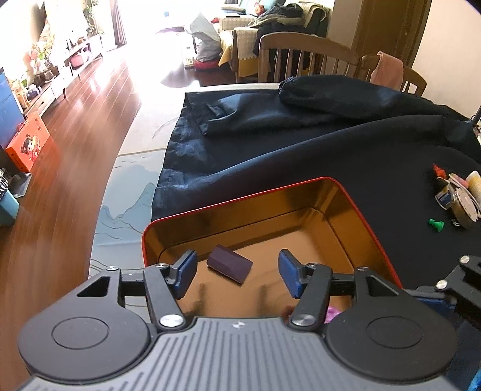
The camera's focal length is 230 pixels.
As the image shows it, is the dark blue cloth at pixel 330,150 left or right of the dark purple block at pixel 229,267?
right

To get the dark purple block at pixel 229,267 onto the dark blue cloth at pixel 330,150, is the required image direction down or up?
up

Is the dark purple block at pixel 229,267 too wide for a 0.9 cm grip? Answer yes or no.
yes

